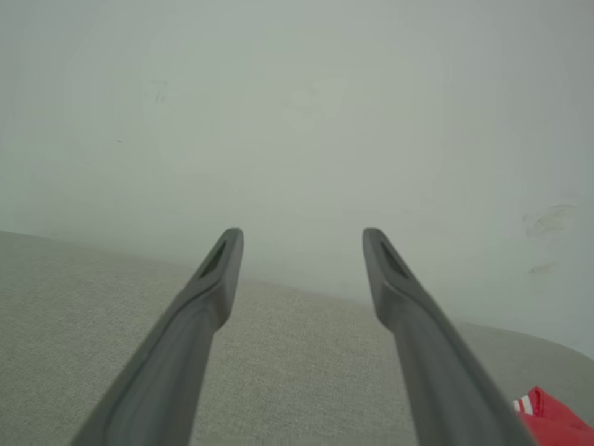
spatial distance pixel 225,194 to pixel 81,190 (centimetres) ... 37.2
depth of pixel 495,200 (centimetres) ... 51.8
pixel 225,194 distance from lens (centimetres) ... 62.5
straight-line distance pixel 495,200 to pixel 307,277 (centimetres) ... 38.2
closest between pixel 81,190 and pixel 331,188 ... pixel 331,188
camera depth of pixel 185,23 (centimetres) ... 53.7
